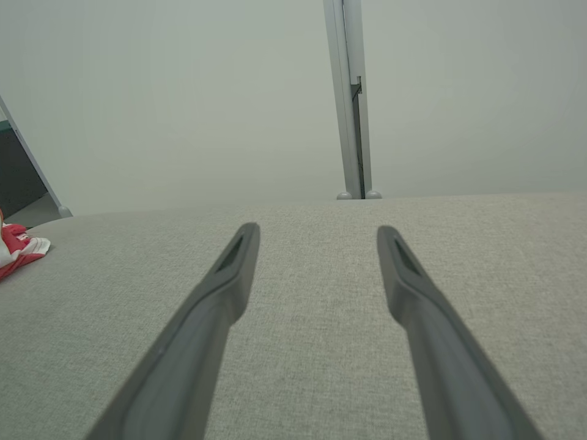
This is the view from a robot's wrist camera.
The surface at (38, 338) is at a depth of 0.29 metres.
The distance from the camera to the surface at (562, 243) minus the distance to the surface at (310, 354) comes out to 0.04 metres.
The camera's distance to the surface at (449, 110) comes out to 0.57 metres.
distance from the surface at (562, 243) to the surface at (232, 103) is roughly 0.66 metres
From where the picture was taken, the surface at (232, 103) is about 0.70 metres away.
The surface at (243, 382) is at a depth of 0.21 metres.
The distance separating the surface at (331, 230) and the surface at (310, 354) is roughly 0.17 metres.
